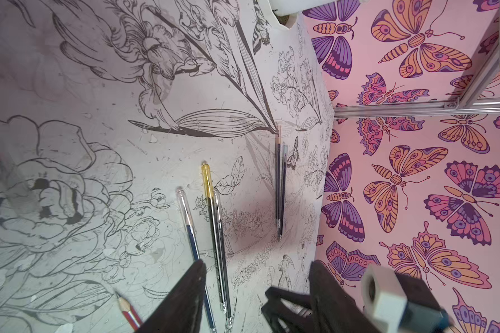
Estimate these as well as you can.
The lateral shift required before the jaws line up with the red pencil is twelve centimetres left.
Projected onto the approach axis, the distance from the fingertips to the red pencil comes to three centimetres.
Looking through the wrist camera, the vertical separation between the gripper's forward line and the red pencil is nine centimetres down.
